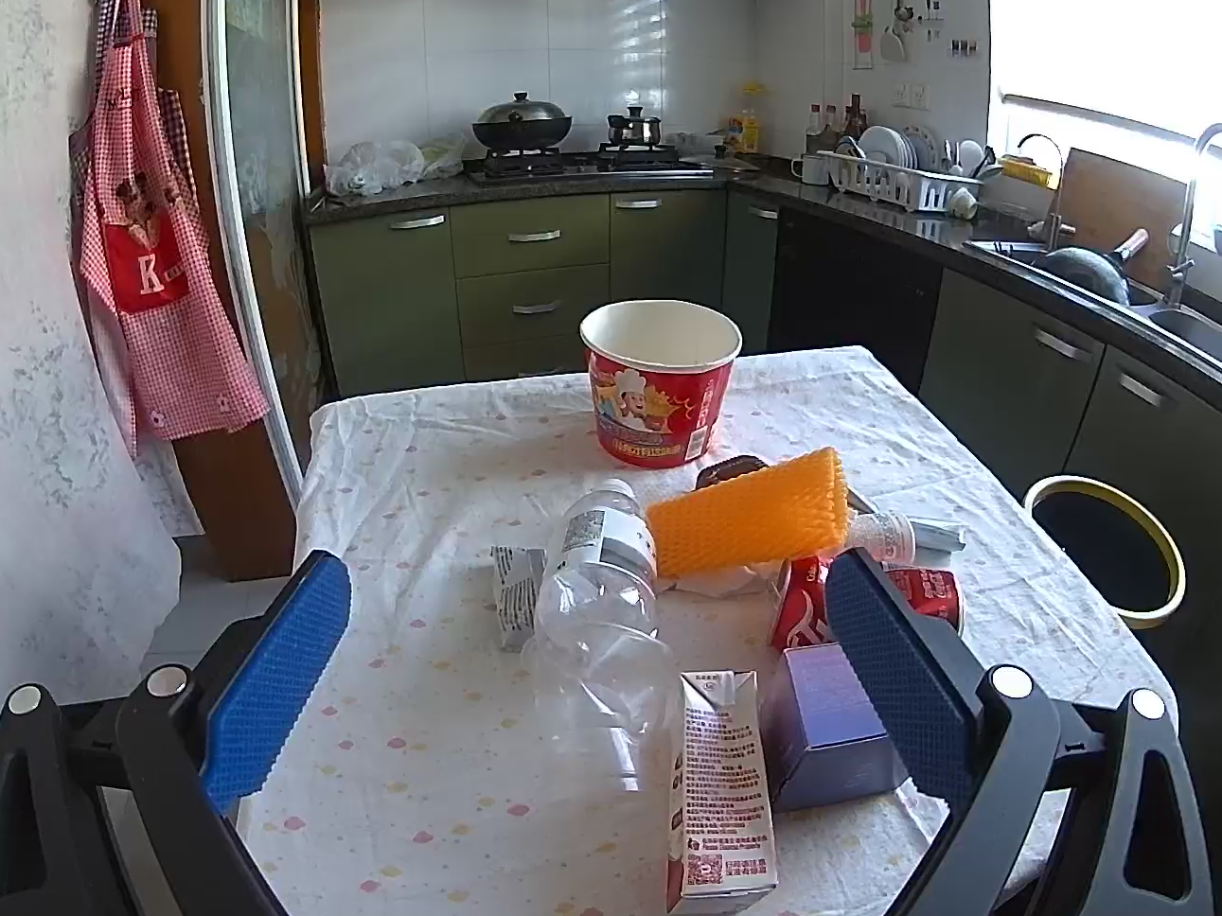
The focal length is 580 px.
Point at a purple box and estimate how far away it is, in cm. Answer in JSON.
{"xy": [826, 708], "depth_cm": 20.1}
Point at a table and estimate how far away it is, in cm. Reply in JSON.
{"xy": [433, 836], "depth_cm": 21.7}
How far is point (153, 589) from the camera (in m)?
0.850
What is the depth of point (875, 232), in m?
1.149
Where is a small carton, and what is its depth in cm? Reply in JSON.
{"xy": [717, 793], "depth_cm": 19.5}
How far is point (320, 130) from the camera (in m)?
1.708
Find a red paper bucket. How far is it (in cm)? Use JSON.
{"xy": [661, 386], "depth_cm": 43.7}
